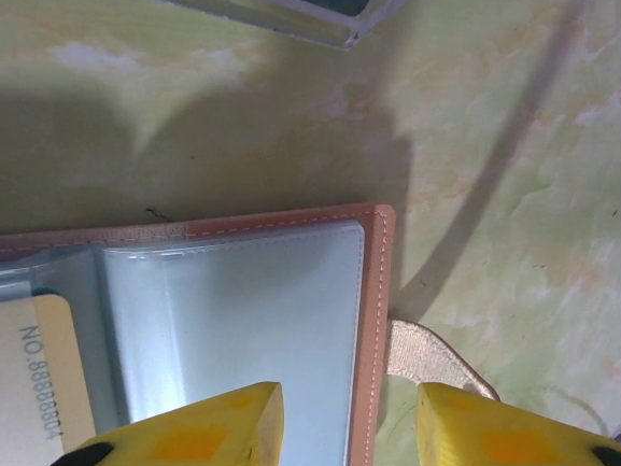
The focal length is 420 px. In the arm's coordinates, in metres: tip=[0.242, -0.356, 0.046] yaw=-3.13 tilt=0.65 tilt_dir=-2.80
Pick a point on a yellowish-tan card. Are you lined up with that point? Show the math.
Yellowish-tan card: pixel (43, 396)
Going straight down, the gripper lands at: (304, 339)
Gap right in the picture ≈ -0.056 m
Gap up in the picture ≈ 0.007 m (measured in the arm's xy plane; from this camera angle, the point appears below the landing spot)
Picture right, in the arm's axes = (cos(yaw), sin(yaw)) = (cos(-3.13), sin(-3.13)) = (-1.000, -0.012)
Picture up, in the arm's axes = (-sin(yaw), cos(yaw)) = (0.012, -1.000)
Move = gap right · picture right + gap up · picture up = -0.056 · (-1.000, -0.012) + 0.007 · (0.012, -1.000) = (0.056, -0.006) m
Goal = tip + move = (0.242, -0.356) + (0.056, -0.006) = (0.298, -0.362) m
Length of the move = √(0.056² + (-0.006)²) = 0.056 m
Lined up (within 0.02 m)? 0.056 ≥ 0.02, so no
